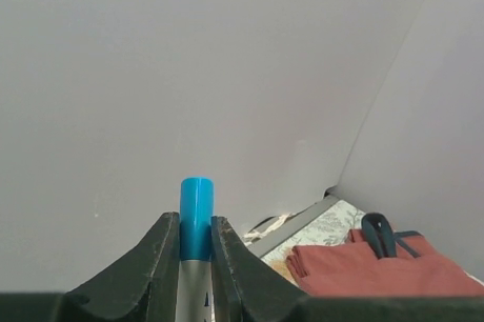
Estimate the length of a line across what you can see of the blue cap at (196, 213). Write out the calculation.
Physical span ≈ 2.9 cm
Endpoints: (196, 177), (196, 259)
Span in pixels = 259 - 177 = 82 px
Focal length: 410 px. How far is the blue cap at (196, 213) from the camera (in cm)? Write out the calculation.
Depth = focal length * physical span / span in pixels = 410 * 2.9 / 82 = 14.5 cm
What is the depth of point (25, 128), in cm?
24.3
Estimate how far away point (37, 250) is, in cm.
29.3
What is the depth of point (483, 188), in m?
0.607
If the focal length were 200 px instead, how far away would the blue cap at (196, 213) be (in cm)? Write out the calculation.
Depth = focal length * physical span / span in pixels = 200 * 2.9 / 82 = 7.1 cm
